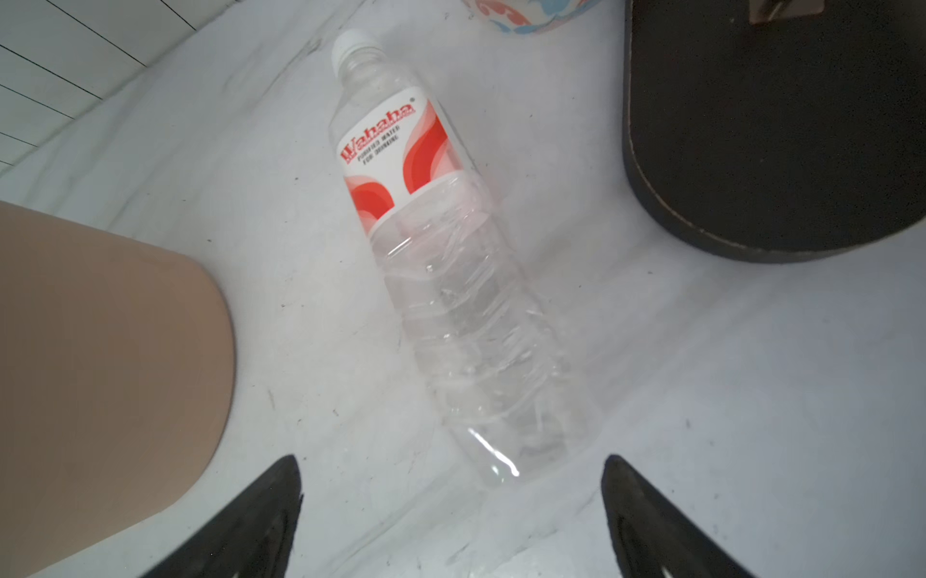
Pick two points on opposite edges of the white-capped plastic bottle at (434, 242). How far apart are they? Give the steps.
Actual span ≈ 25.7 cm
Edge pixels: (336, 40), (544, 467)
Span in the image = √((544 − 336)² + (467 − 40)²) = 475 px
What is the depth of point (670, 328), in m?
0.154
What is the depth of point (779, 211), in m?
0.134
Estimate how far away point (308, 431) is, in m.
0.204
